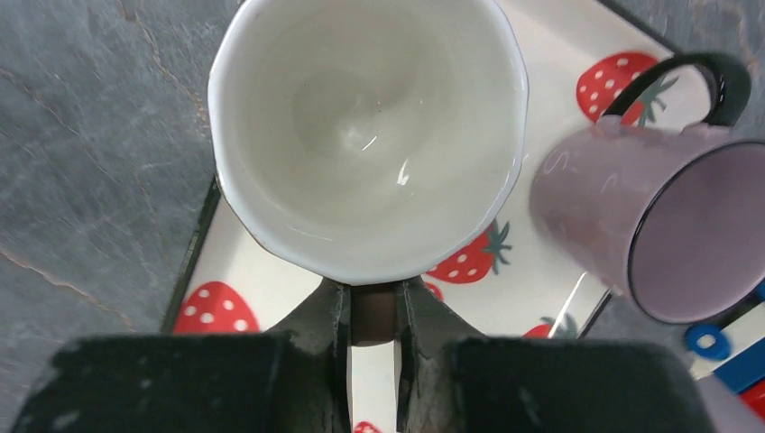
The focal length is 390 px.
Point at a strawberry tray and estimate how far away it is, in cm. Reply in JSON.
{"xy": [524, 293], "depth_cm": 27.2}
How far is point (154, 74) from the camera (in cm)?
18.6
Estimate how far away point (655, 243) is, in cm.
23.2
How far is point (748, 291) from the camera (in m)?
0.188
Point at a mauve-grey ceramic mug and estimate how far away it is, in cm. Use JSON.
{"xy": [646, 203], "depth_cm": 16.0}
